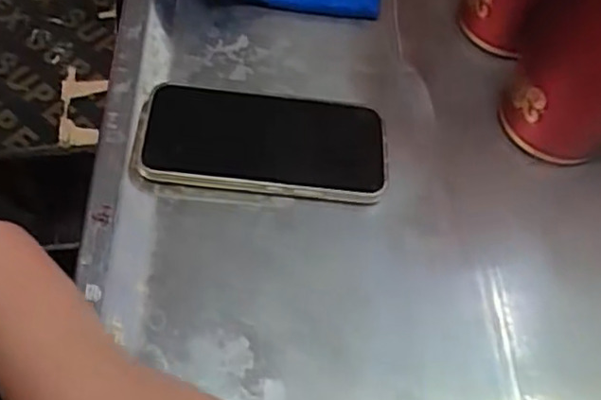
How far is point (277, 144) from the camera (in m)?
0.42
